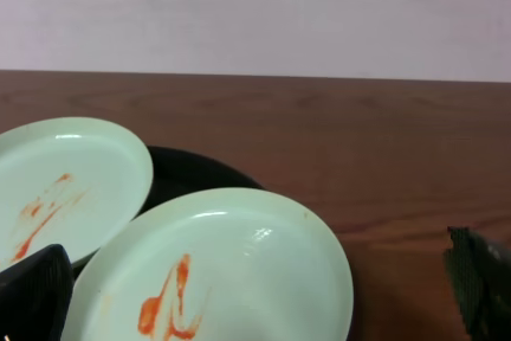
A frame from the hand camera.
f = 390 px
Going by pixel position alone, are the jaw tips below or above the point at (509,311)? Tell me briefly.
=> The jaw tips appear above the point at (509,311) in the image.
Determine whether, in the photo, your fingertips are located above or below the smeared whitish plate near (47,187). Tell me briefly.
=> The fingertips appear below the smeared whitish plate near (47,187) in the photo.
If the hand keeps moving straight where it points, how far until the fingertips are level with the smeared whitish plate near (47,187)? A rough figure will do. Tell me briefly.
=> Estimated 22 cm.
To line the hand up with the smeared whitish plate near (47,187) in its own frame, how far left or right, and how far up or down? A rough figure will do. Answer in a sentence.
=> Move 18 cm to the left and 12 cm down.
